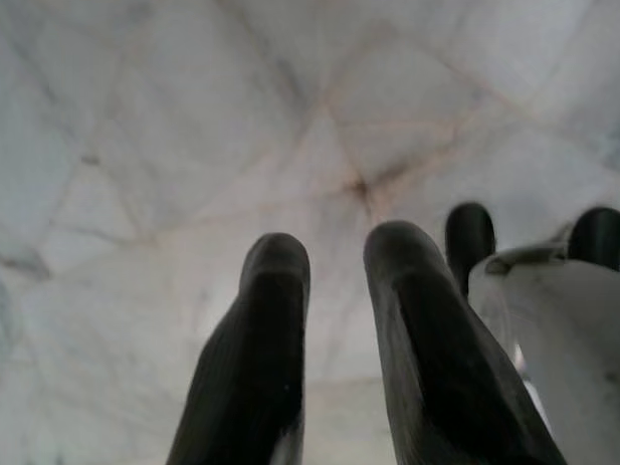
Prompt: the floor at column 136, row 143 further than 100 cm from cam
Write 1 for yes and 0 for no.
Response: 0

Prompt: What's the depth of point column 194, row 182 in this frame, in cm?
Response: The distance from the camera to point column 194, row 182 is 68.2 cm.

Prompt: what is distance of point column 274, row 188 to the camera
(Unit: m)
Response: The z-distance from the camera to point column 274, row 188 is 0.665 m.

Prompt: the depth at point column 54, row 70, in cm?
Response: Point column 54, row 70 lies at roughly 73.3 cm from the camera.

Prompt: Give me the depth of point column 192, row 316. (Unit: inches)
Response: Point column 192, row 316 appears at a camera distance of 28.9 in.

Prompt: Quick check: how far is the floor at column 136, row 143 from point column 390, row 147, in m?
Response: The vector from the floor at column 136, row 143 to point column 390, row 147 has a length of 0.419 m.

